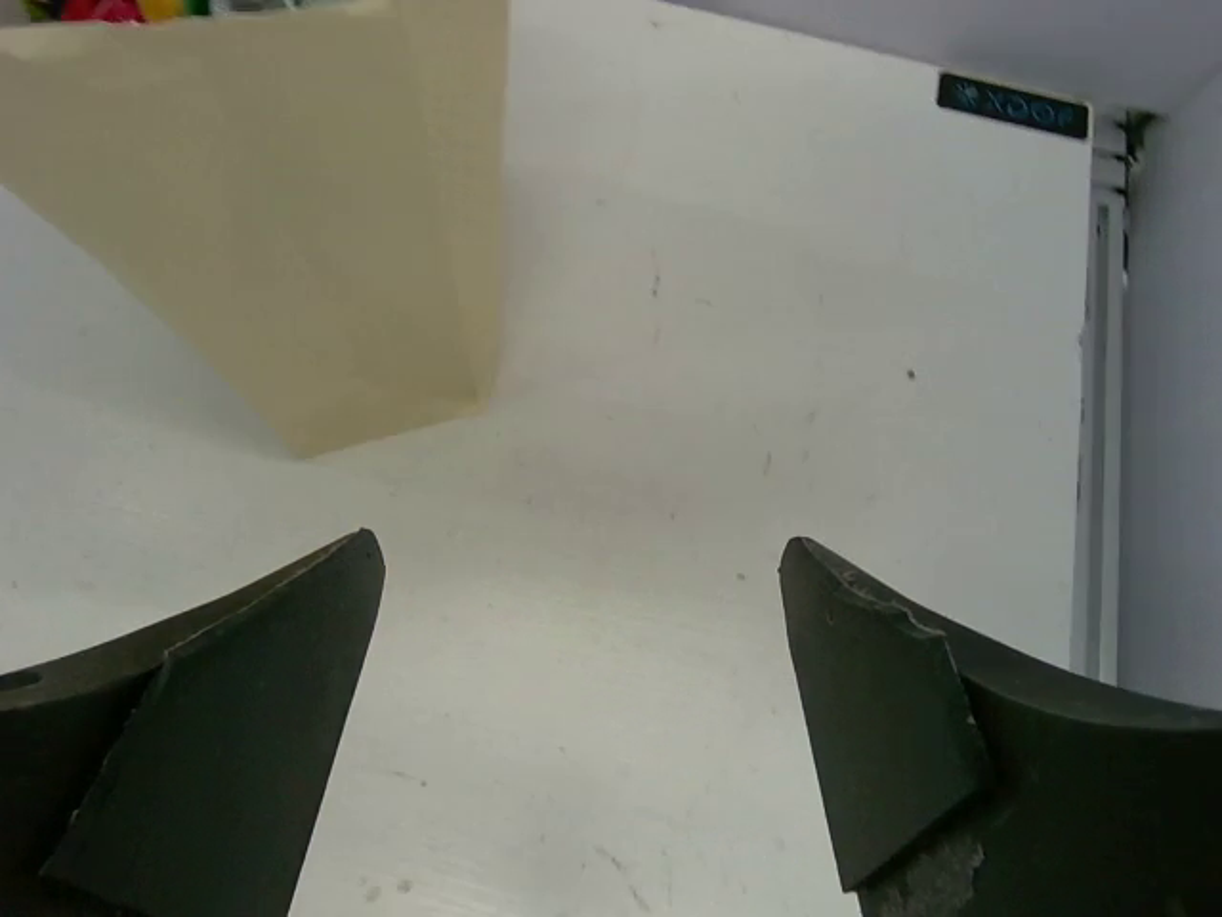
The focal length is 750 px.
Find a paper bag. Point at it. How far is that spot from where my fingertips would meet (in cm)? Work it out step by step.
Where the fingertips would meet: at (579, 553), depth: about 14.9 cm
Paper bag: at (281, 176), depth: about 24.3 cm
Ahead = object depth - fingertip depth = 24.3 - 14.9 = 9.4 cm
Right of the fingertips: about -10.2 cm
Down from the fingertips: about -11.3 cm
Straight-line distance = sqrt(ahead^2 + right^2 + down^2) = sqrt(9.4^2 + (-10.2)^2 + (-11.3)^2) = 17.9 cm
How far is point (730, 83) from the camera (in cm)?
52.0
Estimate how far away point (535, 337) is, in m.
0.458
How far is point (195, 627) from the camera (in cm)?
9.5
